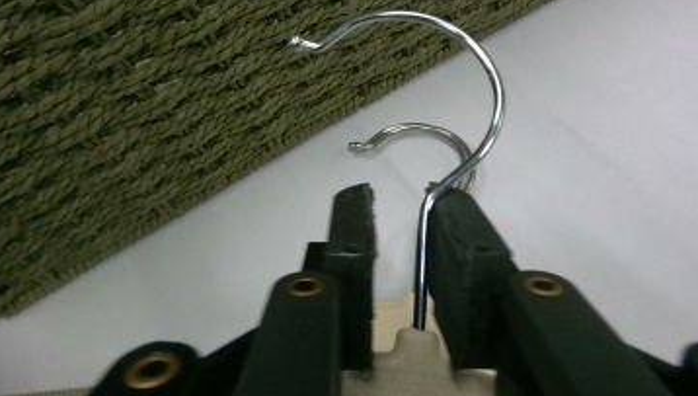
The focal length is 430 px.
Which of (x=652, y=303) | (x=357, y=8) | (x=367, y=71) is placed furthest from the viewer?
(x=367, y=71)

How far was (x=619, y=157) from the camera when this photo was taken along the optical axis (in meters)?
0.164

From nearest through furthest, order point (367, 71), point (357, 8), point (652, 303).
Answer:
1. point (652, 303)
2. point (357, 8)
3. point (367, 71)

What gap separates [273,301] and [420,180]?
12.0 centimetres

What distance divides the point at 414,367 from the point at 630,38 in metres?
0.197

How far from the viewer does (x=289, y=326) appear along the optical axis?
62 millimetres

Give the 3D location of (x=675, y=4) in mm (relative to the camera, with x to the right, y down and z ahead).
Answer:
(158, -93, 196)

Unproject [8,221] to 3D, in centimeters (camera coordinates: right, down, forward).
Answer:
(-11.8, 0.8, 15.1)

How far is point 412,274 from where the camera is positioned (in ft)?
0.518

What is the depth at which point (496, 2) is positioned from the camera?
0.638ft

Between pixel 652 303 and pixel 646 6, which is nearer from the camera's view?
pixel 652 303

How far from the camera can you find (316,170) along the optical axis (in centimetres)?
19.0

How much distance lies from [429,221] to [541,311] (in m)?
0.040

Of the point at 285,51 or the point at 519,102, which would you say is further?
the point at 519,102

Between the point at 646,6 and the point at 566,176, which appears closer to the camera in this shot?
the point at 566,176

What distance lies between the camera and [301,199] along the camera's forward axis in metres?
0.184

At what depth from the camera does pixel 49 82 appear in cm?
12.6

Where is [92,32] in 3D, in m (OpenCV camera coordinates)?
(-0.072, -0.047, 0.121)

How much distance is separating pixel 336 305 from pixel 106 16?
109 mm

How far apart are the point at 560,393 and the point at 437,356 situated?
3.3 centimetres

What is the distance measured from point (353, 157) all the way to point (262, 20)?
6.9 centimetres

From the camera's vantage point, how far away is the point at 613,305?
0.454 ft

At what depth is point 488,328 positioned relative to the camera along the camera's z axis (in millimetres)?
76
